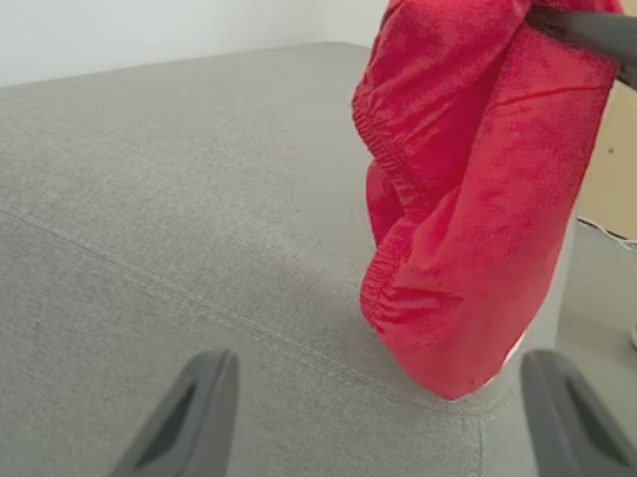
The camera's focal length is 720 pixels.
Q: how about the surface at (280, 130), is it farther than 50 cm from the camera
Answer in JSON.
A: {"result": true}
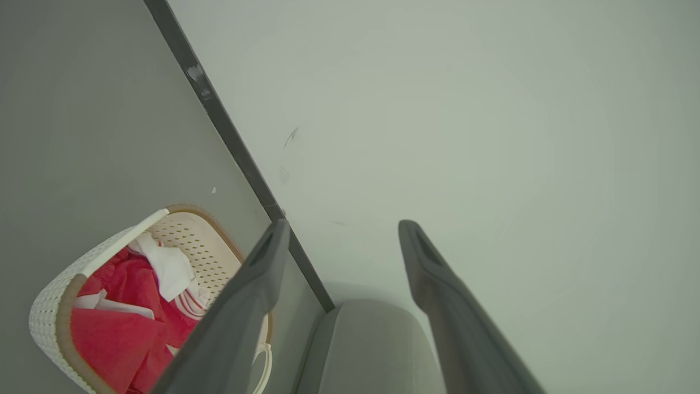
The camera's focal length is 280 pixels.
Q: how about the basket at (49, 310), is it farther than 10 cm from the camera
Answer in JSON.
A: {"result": true}
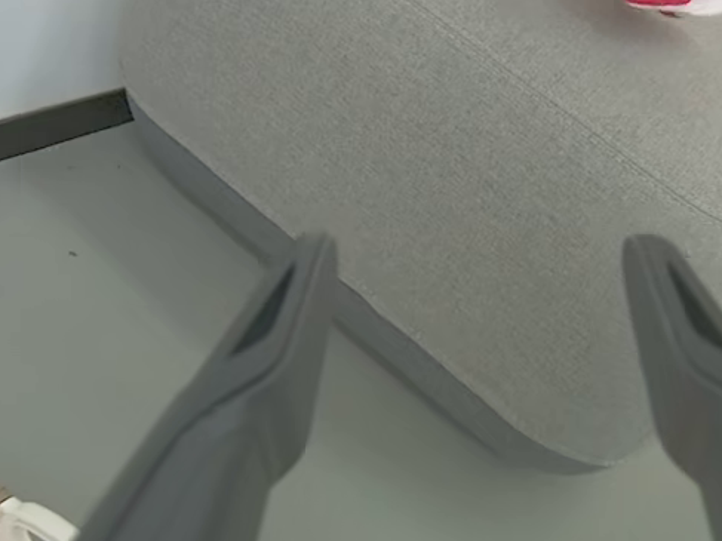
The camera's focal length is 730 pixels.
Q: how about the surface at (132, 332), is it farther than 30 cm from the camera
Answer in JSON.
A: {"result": true}
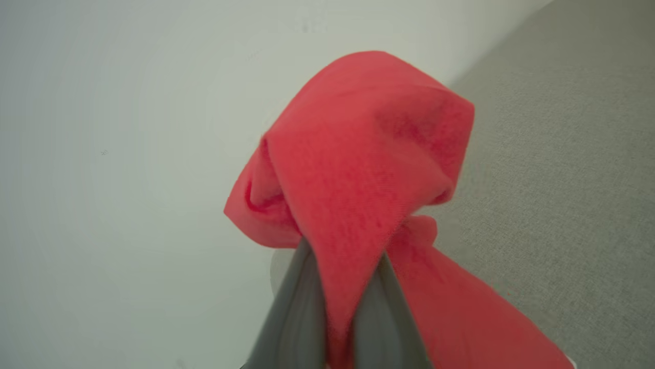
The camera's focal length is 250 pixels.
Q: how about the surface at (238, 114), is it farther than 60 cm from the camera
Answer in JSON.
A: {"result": false}
